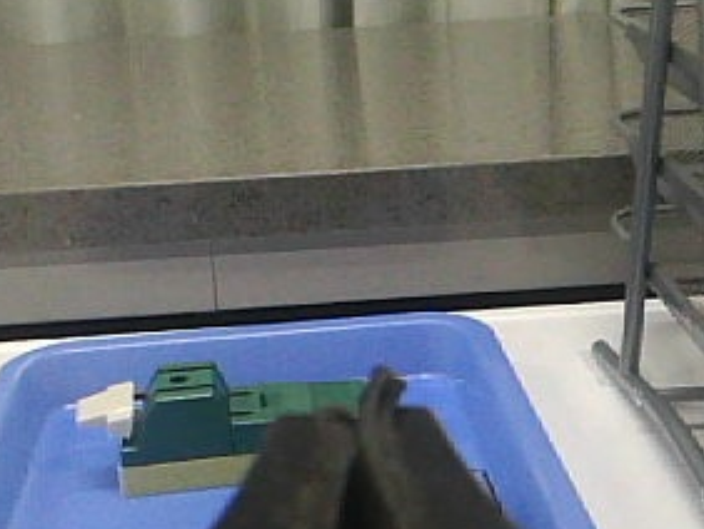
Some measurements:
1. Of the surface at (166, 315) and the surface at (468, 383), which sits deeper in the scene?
surface at (166, 315)
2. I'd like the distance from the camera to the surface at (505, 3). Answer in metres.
1.318
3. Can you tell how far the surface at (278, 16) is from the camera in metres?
1.352
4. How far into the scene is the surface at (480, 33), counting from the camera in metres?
1.255
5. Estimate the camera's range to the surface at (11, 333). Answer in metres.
0.788
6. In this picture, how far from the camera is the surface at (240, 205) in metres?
0.768
